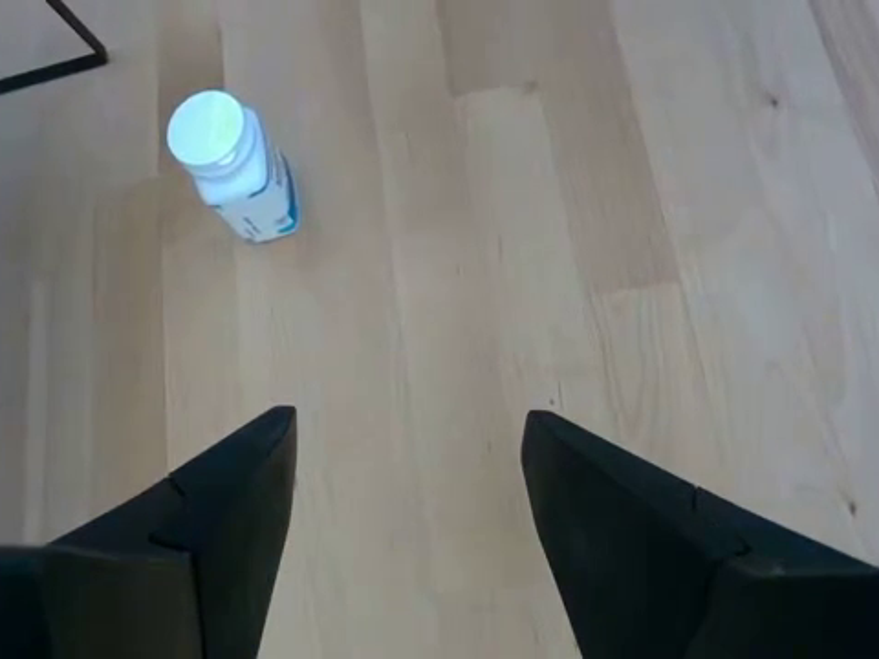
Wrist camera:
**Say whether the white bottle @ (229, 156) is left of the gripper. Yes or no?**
Yes.

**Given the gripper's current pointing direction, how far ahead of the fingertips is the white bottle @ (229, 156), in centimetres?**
19 centimetres.

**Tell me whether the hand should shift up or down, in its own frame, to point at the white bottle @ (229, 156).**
Up.

